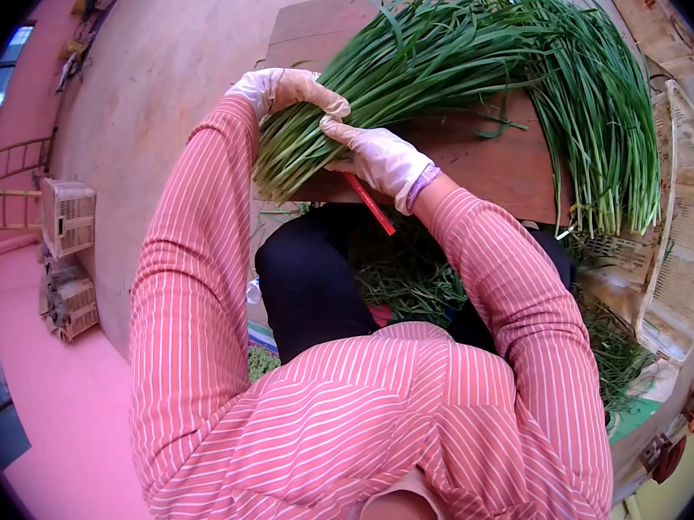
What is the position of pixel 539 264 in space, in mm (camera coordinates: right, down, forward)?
(178, 4, 200)

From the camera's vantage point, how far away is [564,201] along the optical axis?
30.1cm

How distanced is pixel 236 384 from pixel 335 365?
0.087m

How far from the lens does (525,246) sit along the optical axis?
211 mm

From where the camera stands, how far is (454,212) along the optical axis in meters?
0.238

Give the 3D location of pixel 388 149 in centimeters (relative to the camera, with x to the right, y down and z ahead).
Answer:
(4.3, -11.4, 25.7)

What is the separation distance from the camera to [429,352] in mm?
226

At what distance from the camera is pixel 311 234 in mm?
334

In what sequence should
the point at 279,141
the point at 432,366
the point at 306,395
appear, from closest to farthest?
the point at 306,395
the point at 432,366
the point at 279,141

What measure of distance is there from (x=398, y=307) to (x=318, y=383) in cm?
48.8

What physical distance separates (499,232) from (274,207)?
0.715 m

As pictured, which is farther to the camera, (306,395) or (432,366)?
(432,366)

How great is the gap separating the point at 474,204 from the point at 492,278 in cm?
7.4

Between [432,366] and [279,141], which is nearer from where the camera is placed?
[432,366]

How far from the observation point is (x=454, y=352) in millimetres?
218

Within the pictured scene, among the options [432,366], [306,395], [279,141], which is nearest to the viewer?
[306,395]

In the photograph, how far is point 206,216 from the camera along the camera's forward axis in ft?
0.727

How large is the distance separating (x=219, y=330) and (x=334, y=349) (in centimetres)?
10.5

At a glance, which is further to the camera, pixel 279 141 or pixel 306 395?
pixel 279 141

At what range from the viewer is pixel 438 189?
0.805 ft

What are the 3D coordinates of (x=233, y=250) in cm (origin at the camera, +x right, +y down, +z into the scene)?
(-11.2, -1.0, 24.6)

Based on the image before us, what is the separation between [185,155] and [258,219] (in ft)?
2.086

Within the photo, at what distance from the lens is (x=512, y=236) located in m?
0.217
